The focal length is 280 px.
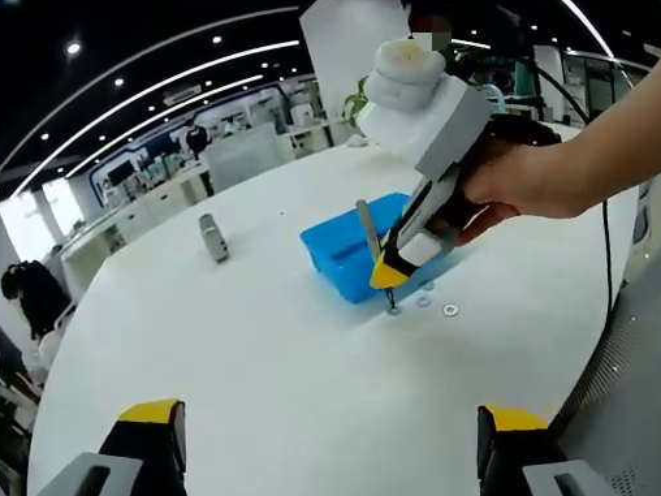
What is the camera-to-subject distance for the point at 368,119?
0.521 feet

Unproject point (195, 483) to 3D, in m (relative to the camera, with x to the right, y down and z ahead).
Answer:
(-0.118, 0.195, 0.148)

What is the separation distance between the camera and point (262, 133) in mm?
1571

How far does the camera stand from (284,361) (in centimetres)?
25.5

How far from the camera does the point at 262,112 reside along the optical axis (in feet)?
14.774

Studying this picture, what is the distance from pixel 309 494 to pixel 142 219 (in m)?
2.599

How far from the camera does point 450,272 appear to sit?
0.992ft

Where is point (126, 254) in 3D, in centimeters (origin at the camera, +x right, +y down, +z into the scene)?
(-72.2, 0.4, 78.6)

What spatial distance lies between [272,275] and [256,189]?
56.0 cm

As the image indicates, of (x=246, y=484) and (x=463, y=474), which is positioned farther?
(x=246, y=484)

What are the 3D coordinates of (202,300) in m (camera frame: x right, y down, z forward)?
(-0.200, 0.077, 0.391)

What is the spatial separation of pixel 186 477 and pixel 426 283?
32.0 centimetres

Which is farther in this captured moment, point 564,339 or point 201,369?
point 201,369

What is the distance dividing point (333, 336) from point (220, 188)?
1447 millimetres

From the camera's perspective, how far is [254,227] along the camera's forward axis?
1.923ft

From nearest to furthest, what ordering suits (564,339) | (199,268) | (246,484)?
(246,484) → (564,339) → (199,268)

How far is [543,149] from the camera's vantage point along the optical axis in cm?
11.8

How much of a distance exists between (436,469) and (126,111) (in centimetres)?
572.8

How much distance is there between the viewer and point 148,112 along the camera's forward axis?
12.398ft

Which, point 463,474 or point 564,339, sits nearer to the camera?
point 463,474

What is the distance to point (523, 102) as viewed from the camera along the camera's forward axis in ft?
4.243

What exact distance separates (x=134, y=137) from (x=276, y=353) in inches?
216.26

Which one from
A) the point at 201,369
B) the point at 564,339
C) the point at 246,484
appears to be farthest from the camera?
the point at 201,369
